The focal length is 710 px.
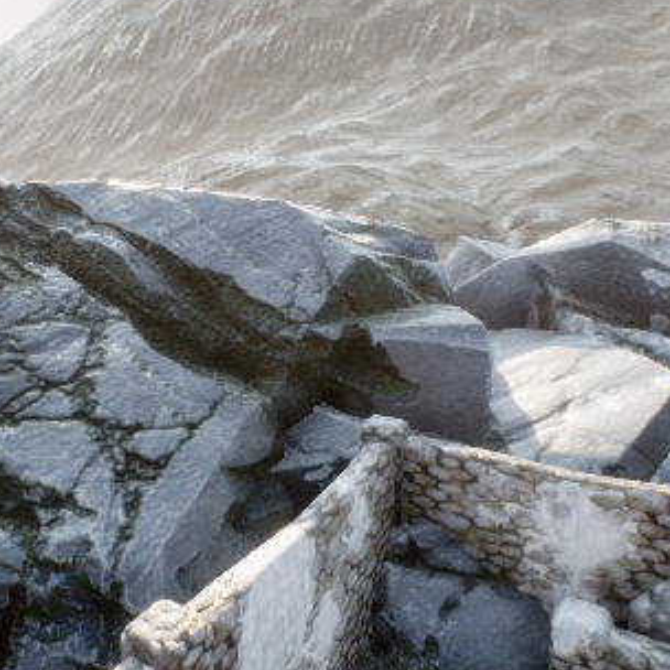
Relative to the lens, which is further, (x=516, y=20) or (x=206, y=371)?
(x=516, y=20)

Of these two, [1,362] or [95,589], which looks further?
[1,362]

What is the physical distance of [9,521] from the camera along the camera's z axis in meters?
10.9

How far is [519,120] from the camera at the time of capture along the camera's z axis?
188 feet

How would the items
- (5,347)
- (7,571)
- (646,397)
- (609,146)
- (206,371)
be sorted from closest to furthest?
1. (7,571)
2. (5,347)
3. (206,371)
4. (646,397)
5. (609,146)

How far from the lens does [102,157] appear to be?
245 ft

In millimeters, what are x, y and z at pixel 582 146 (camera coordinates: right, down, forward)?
(16686, -13205, 50216)

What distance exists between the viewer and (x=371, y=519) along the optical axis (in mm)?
11605

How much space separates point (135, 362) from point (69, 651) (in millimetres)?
4726

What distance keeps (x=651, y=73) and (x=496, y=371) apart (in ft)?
187

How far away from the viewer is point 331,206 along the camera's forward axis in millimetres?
37875

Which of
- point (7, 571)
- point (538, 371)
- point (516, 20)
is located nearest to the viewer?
point (7, 571)

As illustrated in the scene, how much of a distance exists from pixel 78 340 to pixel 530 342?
1152cm

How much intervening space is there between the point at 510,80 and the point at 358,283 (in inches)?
2112

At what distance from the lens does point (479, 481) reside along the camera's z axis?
12039mm

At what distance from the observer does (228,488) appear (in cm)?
1183

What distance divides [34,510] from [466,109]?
2247 inches

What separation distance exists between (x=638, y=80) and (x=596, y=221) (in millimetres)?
49386

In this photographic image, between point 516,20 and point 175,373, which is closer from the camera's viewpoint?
point 175,373

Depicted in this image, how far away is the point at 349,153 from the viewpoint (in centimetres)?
5010

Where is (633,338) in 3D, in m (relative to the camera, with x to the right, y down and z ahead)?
(6.92, -0.07, 18.13)

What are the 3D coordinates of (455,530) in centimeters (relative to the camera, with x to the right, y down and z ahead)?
(185, 308, 1238)

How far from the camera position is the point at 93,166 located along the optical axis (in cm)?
7371
